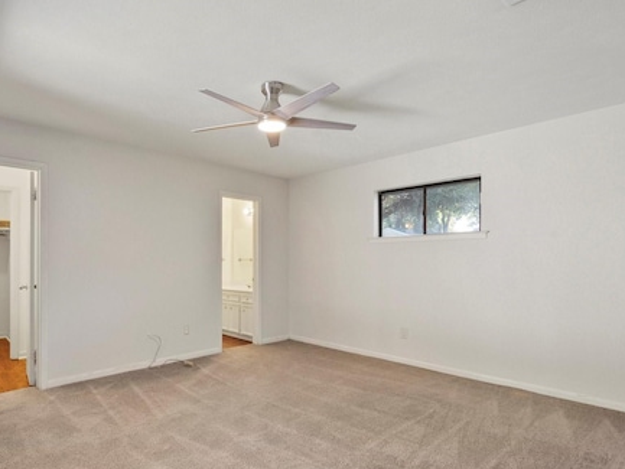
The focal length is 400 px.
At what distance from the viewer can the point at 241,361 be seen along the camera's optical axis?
4659 millimetres

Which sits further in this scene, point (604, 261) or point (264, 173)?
point (264, 173)

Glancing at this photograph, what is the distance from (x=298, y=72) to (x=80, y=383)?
11.3 feet

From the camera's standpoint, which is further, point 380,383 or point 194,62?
point 380,383

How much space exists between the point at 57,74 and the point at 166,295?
2609mm

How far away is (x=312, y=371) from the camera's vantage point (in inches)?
171

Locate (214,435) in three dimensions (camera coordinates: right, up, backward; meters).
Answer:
(-0.69, -1.40, -2.67)

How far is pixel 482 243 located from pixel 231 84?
9.59ft

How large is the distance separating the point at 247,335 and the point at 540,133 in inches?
172

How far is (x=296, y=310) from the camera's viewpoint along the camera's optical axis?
5974mm

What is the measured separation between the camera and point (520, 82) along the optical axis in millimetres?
3145

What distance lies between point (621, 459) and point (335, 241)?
3.59 m

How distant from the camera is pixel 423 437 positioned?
2781 millimetres

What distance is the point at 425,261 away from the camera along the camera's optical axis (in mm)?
4710

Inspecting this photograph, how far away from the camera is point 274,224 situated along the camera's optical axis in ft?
19.5

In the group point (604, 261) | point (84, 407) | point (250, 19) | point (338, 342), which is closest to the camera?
point (250, 19)

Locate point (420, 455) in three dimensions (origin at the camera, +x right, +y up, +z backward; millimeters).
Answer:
(666, -1386, -2527)

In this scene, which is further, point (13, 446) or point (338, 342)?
point (338, 342)

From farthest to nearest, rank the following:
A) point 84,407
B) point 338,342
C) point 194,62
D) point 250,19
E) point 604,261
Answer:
point 338,342
point 604,261
point 84,407
point 194,62
point 250,19

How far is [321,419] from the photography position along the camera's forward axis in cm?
303

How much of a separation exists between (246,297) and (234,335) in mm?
741

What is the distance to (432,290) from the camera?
4.64 m

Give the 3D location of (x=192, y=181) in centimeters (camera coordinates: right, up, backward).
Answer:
(-148, 65, -486)
